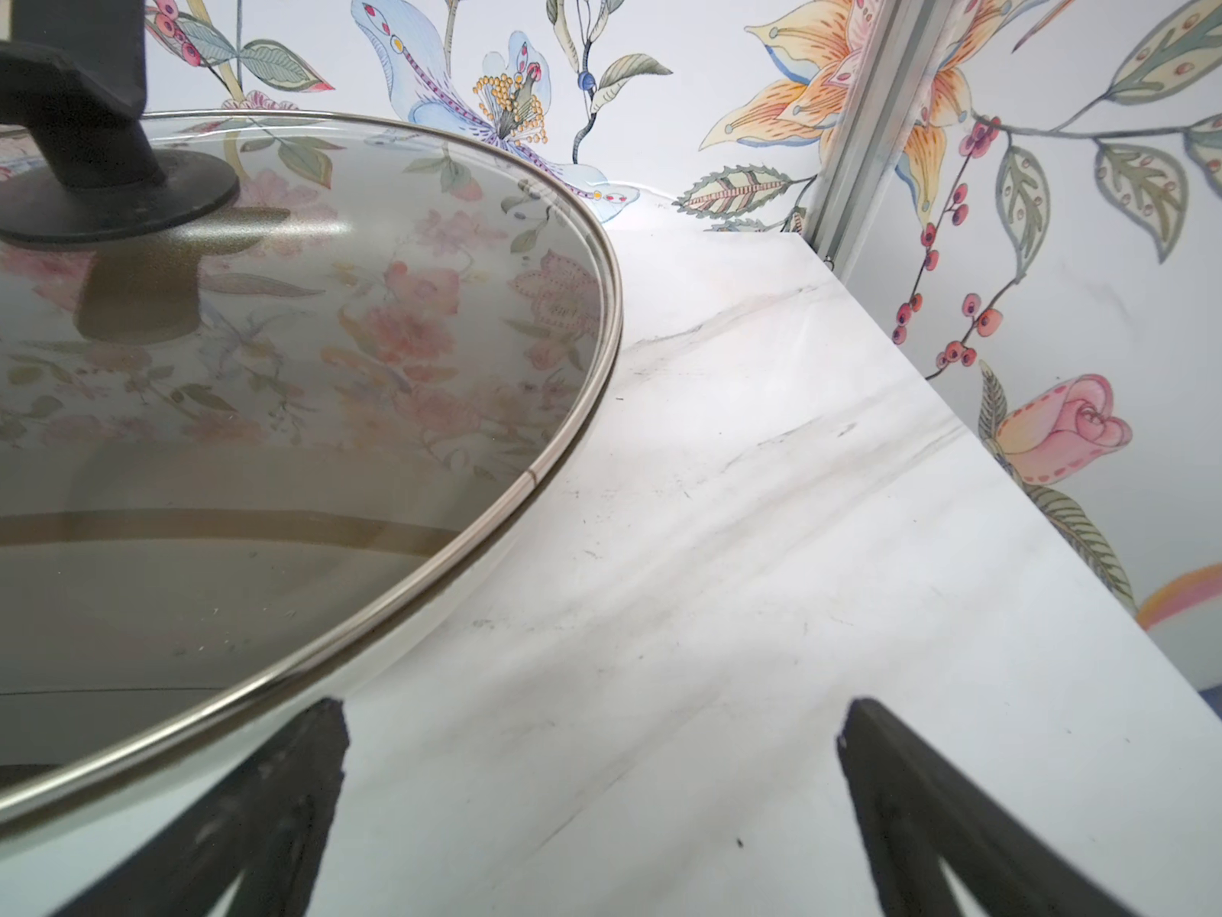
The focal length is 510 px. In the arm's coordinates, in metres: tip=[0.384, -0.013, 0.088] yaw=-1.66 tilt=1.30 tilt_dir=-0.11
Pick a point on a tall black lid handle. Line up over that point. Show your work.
Tall black lid handle: at (60, 81)
Going straight down, the gripper lands at: (576, 841)
Offset right in the picture ≈ -0.132 m
Offset up in the picture ≈ 0.103 m
Picture right, in the arm's axes = (cos(yaw), sin(yaw)) = (cos(-1.66), sin(-1.66)) = (-0.089, -0.996)
Picture up, in the arm's axes = (-sin(yaw), cos(yaw)) = (0.996, -0.089)
Move = offset right × picture right + offset up × picture up = -0.132 × (-0.089, -0.996) + 0.103 × (0.996, -0.089) = (0.114, 0.122) m
New position = tip + move = (0.384, -0.013) + (0.114, 0.122) = (0.498, 0.109) m
Distance to move = √(0.114² + 0.122²) = 0.167 m
Lined up before the move (within 0.02 m)? 0.167 ≥ 0.02, so no
